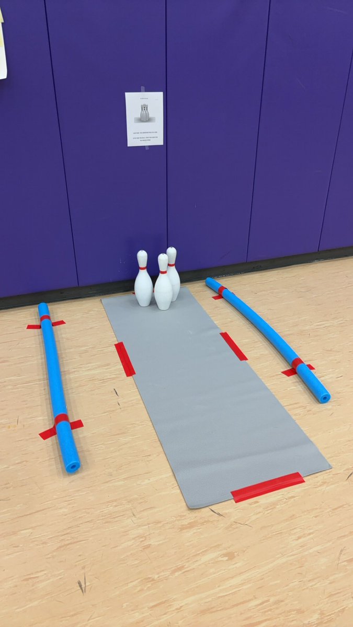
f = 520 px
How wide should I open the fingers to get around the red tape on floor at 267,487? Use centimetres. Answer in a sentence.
The breadth of the red tape on floor at 267,487 is about 4.4 cm.
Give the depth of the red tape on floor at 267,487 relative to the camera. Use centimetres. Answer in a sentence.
In camera coordinates, the red tape on floor at 267,487 has a depth of 196.0 cm.
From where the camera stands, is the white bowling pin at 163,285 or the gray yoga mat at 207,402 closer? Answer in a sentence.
When the white bowling pin at 163,285 and the gray yoga mat at 207,402 are compared by distance to the camera, the closer is the gray yoga mat.
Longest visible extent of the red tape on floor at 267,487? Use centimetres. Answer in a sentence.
Along its longest axis, the red tape on floor at 267,487 measures 27.2 cm.
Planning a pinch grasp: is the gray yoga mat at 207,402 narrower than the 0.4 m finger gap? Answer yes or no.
no
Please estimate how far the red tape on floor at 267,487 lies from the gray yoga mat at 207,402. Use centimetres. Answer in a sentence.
In the real scene, the red tape on floor at 267,487 and the gray yoga mat at 207,402 are separated by 50.3 cm, point to point.
